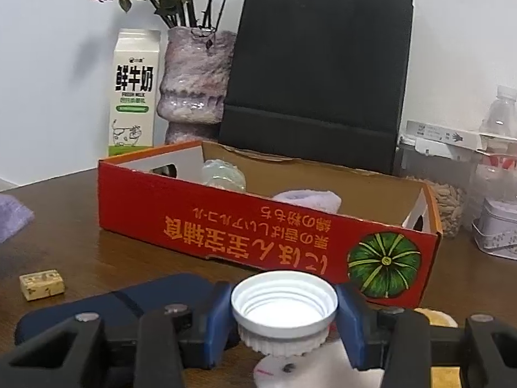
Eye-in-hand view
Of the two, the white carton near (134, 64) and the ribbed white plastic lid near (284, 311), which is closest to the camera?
The ribbed white plastic lid
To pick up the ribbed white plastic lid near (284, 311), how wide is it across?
Roughly 3.1 cm
